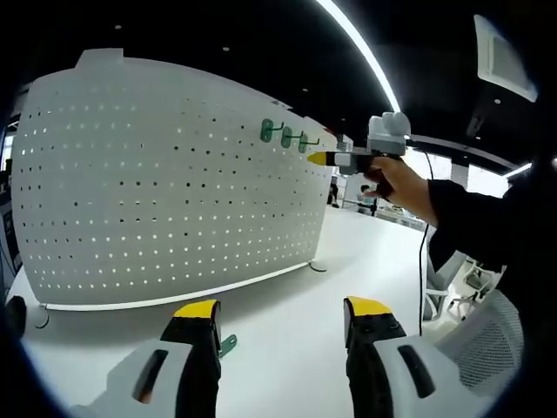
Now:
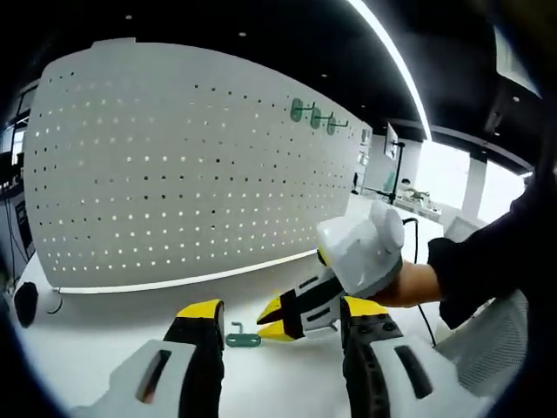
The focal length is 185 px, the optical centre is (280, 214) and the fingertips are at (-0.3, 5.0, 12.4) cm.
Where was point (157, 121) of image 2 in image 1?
[138, 145]
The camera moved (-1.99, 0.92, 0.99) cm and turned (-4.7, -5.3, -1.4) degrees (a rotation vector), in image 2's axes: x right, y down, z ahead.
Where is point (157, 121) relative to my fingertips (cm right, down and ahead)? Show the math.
Match in image 1: (138, 145)
Lens distortion: too large to triangulate
Depth ~ 17.4 cm
Right of the camera ~ -15.5 cm
Down from the camera ~ -11.8 cm
From the fingertips = (right, down, depth) - fingertips = (-15.5, -11.8, 17.4) - (-0.3, 5.0, 12.4) = (-15.2, -16.8, 5.0) cm
Would the fingertips close on that exact spot? no
